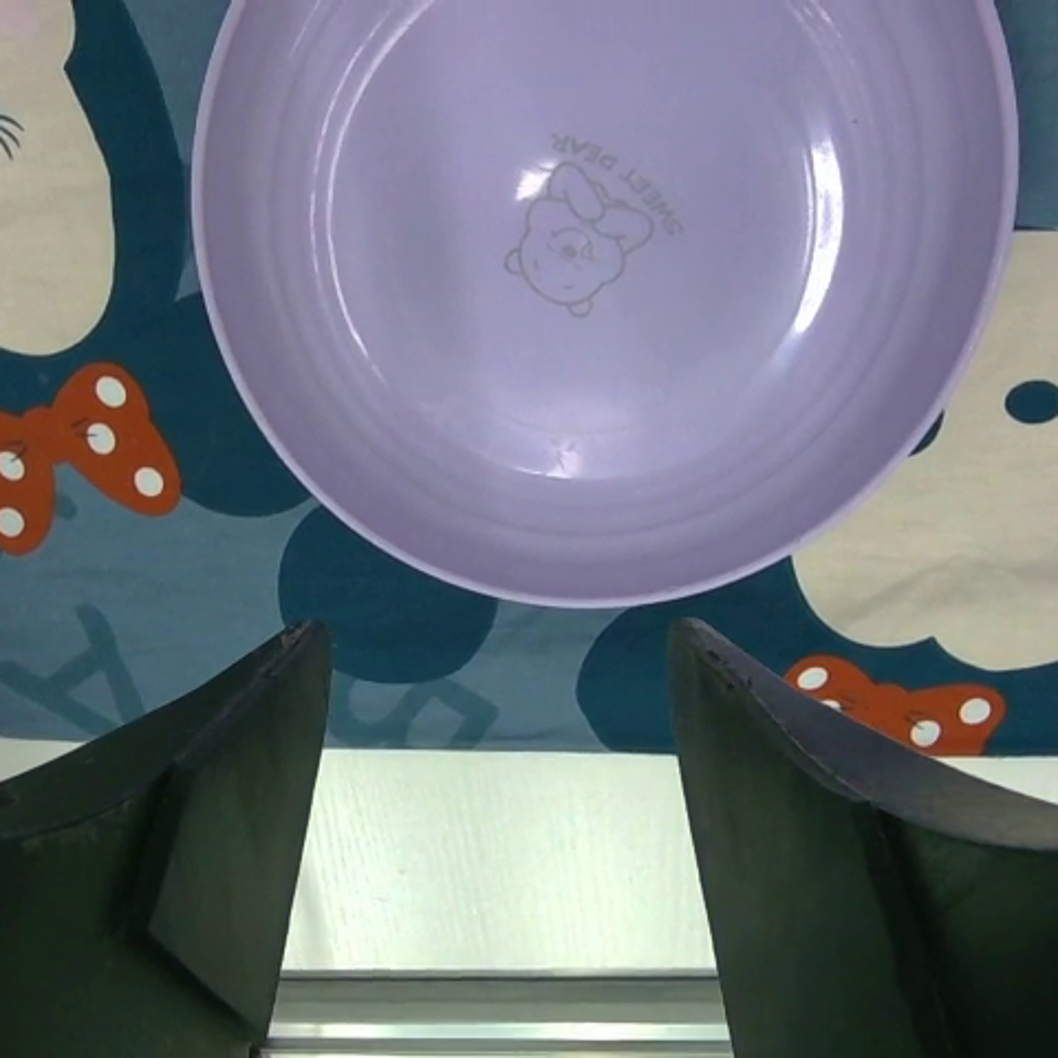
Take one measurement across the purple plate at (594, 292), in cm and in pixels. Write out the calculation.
True span ≈ 19.6 cm
Edges: (208, 303), (988, 303)
Span in pixels = 988 − 208 = 780 px
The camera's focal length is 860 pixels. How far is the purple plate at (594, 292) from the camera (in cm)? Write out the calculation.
Distance from the camera = focal length × true span ÷ span in pixels = 860 × 19.6 ÷ 780 = 21.6 cm
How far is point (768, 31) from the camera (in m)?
0.207
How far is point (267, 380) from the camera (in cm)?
23.7
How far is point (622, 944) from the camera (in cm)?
33.7
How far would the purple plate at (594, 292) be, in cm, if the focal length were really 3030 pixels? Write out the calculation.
Distance from the camera = focal length × true span ÷ span in pixels = 3030 × 19.6 ÷ 780 = 76.1 cm
